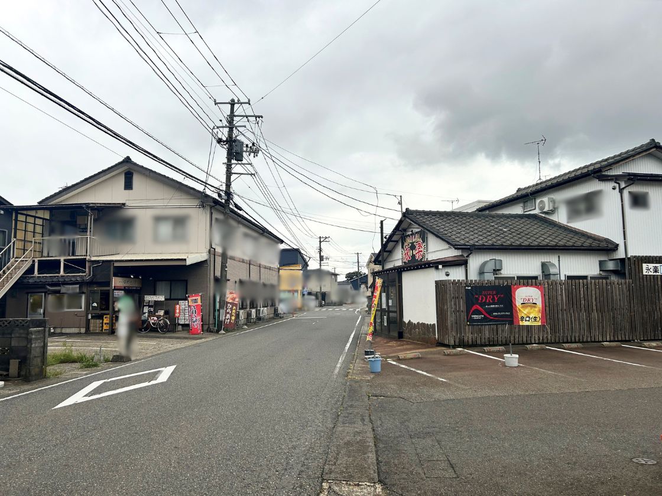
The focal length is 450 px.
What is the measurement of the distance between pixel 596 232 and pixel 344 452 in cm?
1595

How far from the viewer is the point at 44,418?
259 inches

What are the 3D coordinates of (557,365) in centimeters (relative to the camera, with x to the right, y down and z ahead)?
(546, 283, 1073)

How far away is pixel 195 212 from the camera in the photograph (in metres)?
23.4

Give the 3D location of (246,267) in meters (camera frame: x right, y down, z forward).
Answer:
(-5.63, 1.31, 29.59)

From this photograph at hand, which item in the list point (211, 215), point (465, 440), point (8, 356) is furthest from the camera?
point (211, 215)

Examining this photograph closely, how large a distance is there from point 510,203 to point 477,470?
65.3 feet

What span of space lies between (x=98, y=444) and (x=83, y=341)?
15.4m

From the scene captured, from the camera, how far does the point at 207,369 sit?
1084 centimetres

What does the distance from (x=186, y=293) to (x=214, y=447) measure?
18.7 m

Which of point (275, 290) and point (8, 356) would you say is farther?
point (275, 290)

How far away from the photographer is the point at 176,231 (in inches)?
923

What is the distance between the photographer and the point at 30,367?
31.7ft

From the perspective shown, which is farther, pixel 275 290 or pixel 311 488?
pixel 275 290

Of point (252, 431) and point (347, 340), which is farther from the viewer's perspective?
point (347, 340)

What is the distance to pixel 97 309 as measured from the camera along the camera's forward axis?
21.5m

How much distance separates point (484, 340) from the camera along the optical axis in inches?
541

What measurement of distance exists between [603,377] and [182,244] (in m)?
19.6

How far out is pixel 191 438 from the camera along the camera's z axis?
5.57 m

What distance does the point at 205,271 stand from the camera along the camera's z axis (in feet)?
74.9

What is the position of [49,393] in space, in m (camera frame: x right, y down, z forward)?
(-5.33, 2.76, 8.45)

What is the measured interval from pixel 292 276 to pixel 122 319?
34.6m

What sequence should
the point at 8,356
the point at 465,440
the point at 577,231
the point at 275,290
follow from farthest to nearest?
the point at 275,290 > the point at 577,231 > the point at 8,356 > the point at 465,440
